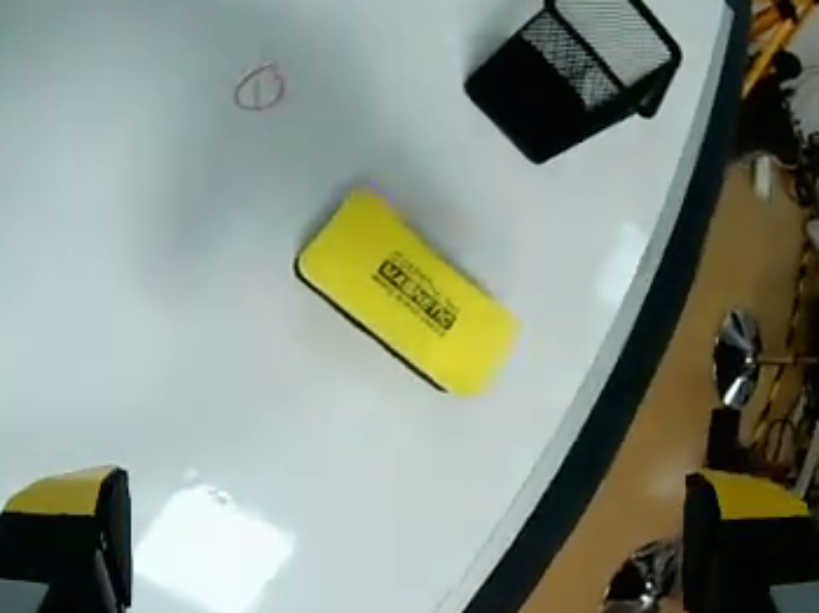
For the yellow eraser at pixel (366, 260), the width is five centimetres.
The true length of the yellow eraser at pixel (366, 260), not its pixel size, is eleven centimetres.
